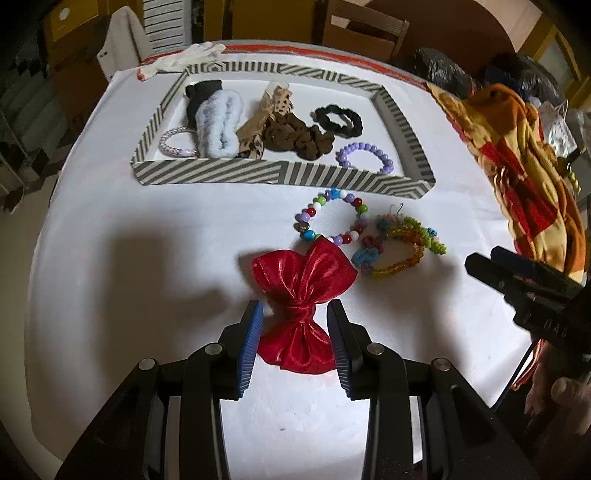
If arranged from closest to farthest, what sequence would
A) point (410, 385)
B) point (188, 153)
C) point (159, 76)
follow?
point (410, 385) → point (188, 153) → point (159, 76)

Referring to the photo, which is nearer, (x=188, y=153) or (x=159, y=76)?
(x=188, y=153)

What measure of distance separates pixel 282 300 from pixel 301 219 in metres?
0.079

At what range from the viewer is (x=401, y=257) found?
218mm

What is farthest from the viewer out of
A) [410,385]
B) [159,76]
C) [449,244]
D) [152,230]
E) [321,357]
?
[159,76]

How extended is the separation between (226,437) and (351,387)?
14.5cm

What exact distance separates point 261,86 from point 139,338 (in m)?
0.363

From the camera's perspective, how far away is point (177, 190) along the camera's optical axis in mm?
199

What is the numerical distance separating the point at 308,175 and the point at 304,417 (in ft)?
0.708

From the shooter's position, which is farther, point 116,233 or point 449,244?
point 449,244

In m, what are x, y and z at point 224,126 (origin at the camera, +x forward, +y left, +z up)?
(0.183, 0.067, 0.114)

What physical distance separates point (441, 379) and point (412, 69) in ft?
3.424

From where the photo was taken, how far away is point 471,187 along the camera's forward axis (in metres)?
0.310

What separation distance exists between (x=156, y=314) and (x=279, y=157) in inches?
7.77

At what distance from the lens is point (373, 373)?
6.9cm

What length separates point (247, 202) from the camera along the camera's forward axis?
0.682 ft

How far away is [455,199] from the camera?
0.281 meters

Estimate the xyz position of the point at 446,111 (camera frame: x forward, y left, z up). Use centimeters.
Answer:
(41.7, -39.5, 35.9)

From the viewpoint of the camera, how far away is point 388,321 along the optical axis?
191 mm

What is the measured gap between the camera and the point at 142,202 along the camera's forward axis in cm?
18.7

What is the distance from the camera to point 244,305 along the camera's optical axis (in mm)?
174

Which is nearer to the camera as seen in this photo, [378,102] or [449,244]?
[449,244]

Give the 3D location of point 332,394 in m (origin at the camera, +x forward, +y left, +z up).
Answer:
(0.160, -0.030, -0.122)
